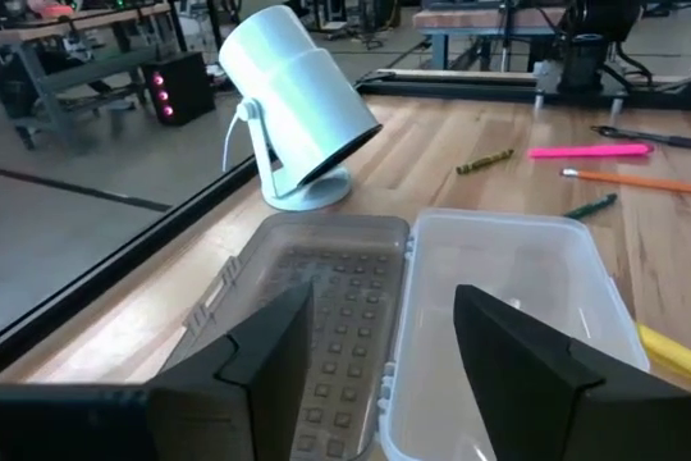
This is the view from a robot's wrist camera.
Input: If the gripper drifted off the lid at (525, 256) and ended up over the orange pencil at (664, 185), which way did it drift, right or left?
Output: right
Input: Seen from the camera, which direction should I sweep my arm to get from the orange pencil at (664, 185) over to the white cylinder at (283, 72): left or right?
Output: left
